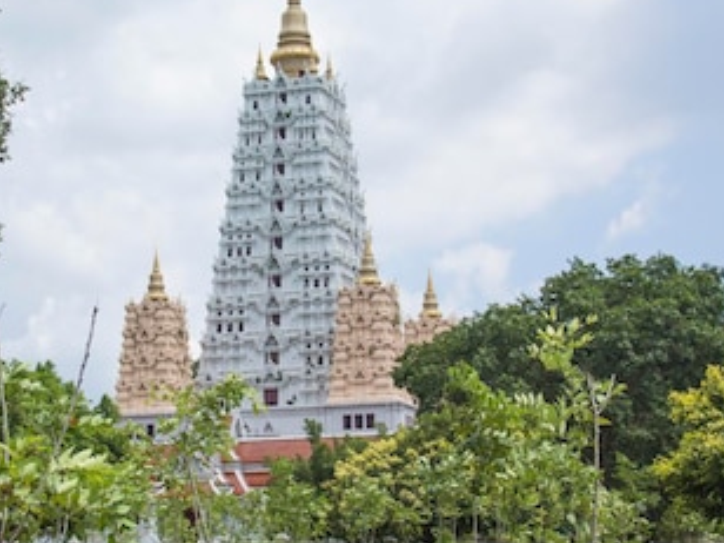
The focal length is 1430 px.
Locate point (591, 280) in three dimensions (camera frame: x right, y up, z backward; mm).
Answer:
(10899, -449, -68981)

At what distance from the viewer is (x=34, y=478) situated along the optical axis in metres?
9.29

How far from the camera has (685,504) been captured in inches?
1275

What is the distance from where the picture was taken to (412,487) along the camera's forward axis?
57.2 meters

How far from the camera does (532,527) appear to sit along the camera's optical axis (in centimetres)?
1744

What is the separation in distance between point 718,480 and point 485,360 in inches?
1514

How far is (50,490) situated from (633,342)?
55504 millimetres

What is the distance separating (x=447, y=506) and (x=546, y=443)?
52.0ft

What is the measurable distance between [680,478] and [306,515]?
12854 millimetres

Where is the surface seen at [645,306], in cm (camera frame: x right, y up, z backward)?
(1244, -155, -6382)

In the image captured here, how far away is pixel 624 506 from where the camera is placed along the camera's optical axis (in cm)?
3683

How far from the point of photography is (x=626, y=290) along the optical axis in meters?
67.4

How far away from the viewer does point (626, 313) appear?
63.9 meters

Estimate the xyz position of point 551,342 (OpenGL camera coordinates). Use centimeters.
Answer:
(180, -67, -1381)

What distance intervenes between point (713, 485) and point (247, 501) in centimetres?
1338

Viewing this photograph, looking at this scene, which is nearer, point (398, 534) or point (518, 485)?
point (518, 485)

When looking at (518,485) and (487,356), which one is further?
(487,356)

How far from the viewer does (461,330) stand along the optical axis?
242 ft

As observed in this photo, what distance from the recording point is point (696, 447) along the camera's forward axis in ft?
102

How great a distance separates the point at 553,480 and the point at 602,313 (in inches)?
1995
